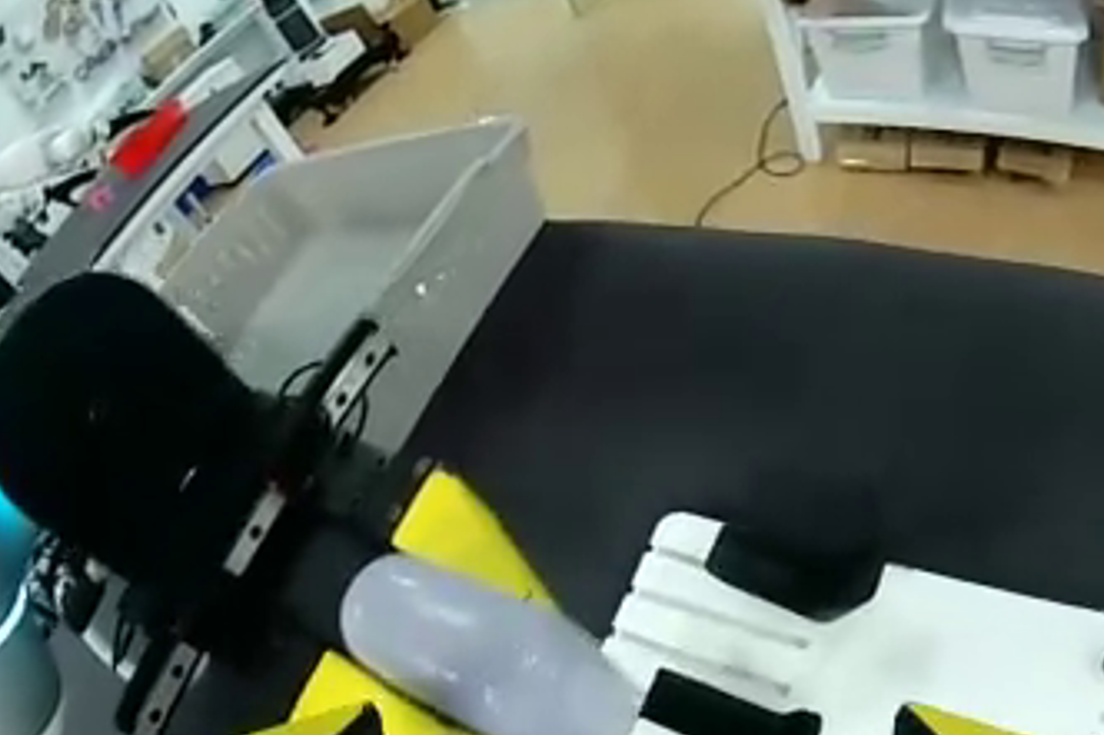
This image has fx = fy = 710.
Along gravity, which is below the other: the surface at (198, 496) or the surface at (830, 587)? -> surface at (830, 587)
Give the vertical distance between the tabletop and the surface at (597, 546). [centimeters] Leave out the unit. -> 0.0
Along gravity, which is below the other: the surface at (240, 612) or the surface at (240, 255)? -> surface at (240, 255)
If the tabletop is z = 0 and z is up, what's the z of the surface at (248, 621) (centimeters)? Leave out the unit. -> 14.5
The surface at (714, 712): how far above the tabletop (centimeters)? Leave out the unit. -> 2.8
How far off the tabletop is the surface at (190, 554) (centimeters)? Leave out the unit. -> 16.3
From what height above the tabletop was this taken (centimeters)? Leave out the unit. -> 26.3
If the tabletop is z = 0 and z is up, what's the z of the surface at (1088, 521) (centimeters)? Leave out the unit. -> 0.0
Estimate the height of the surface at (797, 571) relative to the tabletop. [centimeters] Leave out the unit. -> 3.2
